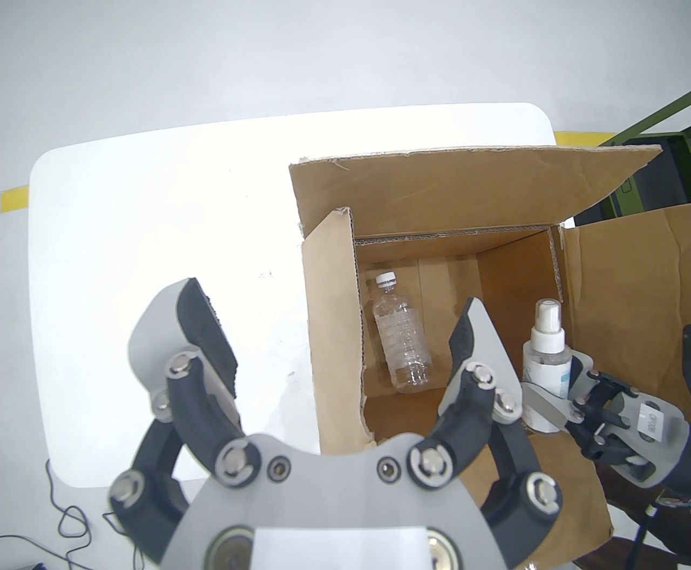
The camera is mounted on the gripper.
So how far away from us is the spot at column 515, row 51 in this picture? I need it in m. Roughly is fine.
That's 1.19m.

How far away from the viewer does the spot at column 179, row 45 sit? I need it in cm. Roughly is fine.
About 107cm from the camera.

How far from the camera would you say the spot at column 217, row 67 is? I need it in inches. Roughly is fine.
42in.

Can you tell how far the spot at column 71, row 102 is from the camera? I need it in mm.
1018mm or so.

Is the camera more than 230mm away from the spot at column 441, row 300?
yes

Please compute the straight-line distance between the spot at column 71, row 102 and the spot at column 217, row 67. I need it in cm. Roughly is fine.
Estimated: 67cm.

